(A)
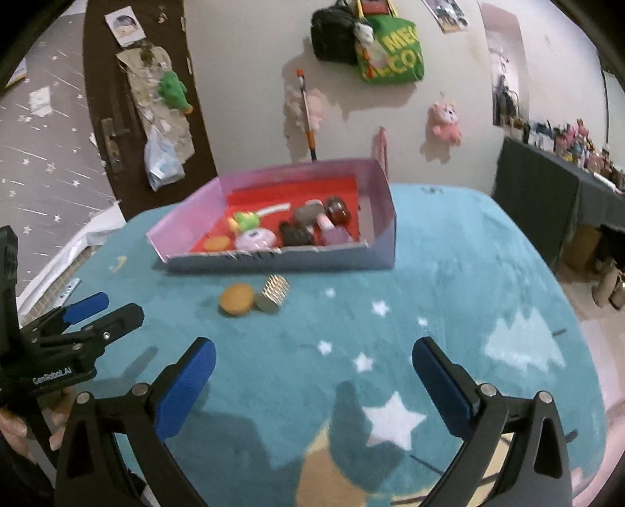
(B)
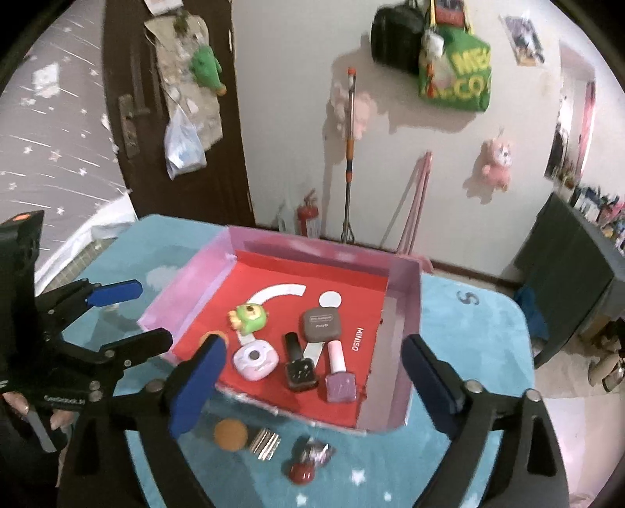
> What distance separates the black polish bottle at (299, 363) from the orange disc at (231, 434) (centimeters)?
roughly 11.3 centimeters
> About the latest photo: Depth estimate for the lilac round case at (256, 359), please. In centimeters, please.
roughly 25.5 centimeters
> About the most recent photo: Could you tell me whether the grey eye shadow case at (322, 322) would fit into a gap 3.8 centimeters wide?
no
